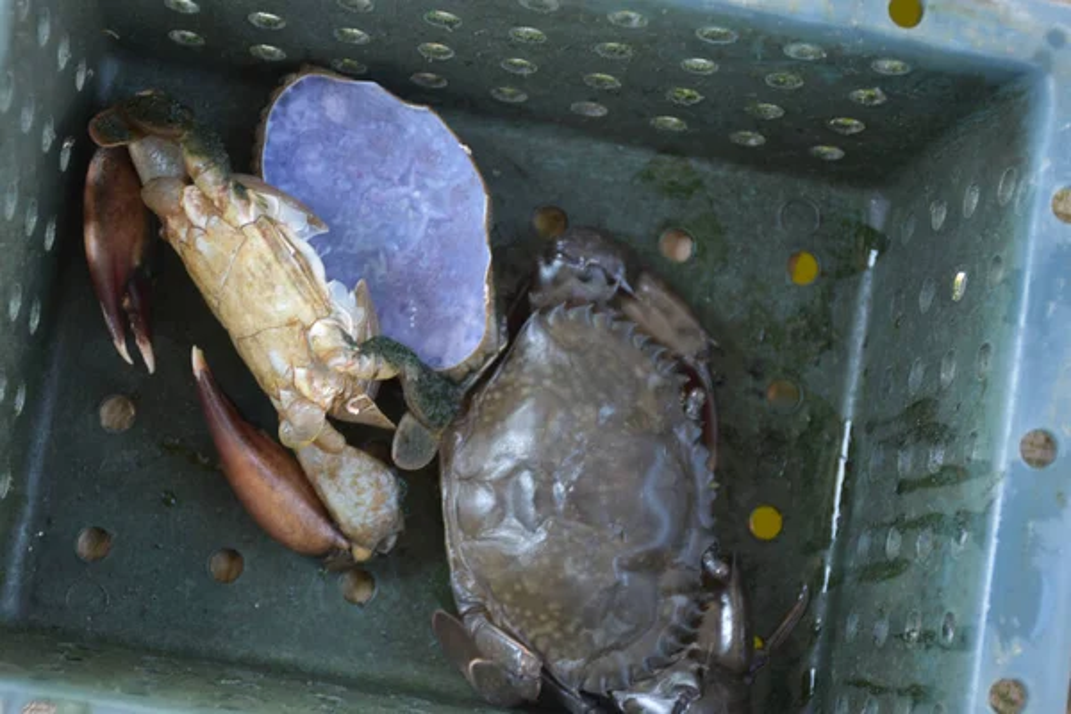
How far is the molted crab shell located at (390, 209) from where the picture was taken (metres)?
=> 0.683 metres.
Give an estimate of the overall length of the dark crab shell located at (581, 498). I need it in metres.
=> 0.134 metres.
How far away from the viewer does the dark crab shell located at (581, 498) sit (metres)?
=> 0.671 metres.
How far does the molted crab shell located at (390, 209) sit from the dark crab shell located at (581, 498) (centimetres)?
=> 12.0 centimetres.
